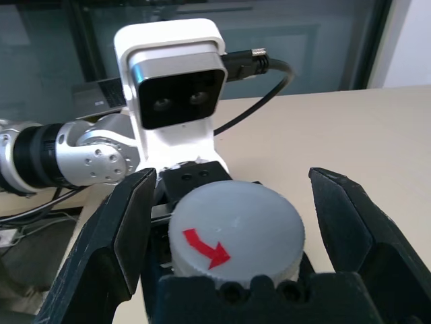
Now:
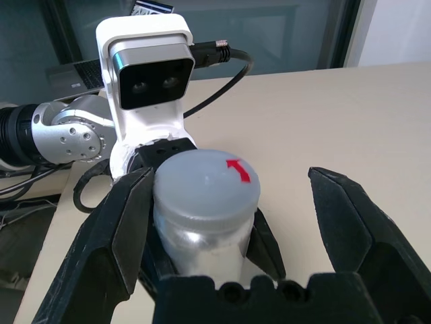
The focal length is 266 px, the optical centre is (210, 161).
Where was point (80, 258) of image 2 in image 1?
on the gripper
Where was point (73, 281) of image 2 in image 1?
on the gripper
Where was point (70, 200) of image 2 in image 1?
hidden
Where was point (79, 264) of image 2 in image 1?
on the gripper
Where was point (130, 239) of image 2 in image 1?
on the gripper
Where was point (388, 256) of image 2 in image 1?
on the gripper
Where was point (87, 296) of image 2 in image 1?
on the gripper
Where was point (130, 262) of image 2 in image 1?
on the gripper
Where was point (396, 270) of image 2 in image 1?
on the gripper
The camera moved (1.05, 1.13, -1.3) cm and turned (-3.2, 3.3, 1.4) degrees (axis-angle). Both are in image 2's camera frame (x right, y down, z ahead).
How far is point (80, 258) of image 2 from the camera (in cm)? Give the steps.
Same point in image 1: it moves with the camera, so can't triangulate
Estimated depth ≈ 7.0 cm
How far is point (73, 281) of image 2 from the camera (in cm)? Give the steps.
Same point in image 1: it moves with the camera, so can't triangulate
Estimated depth ≈ 6.5 cm
